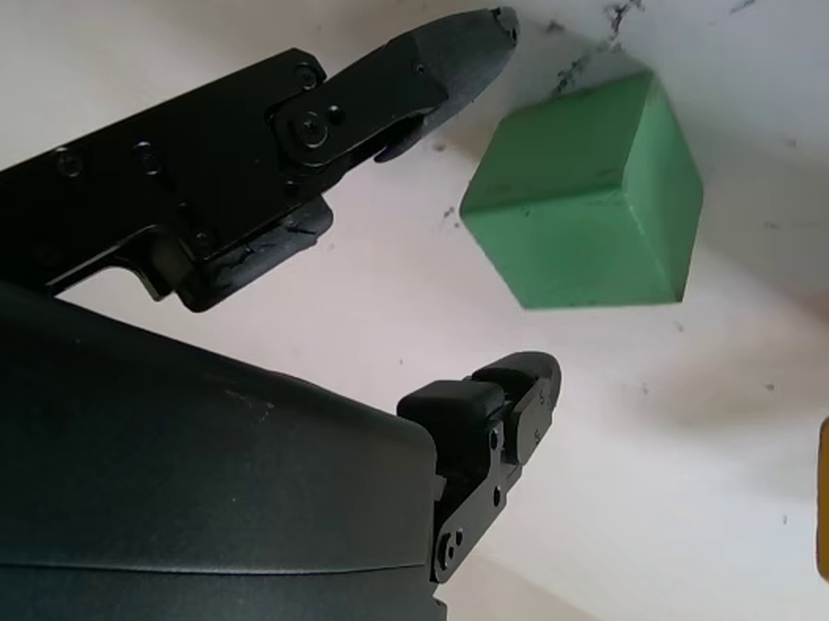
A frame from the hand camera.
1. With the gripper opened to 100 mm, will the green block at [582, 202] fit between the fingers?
yes
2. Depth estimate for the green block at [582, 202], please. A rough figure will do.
15 cm
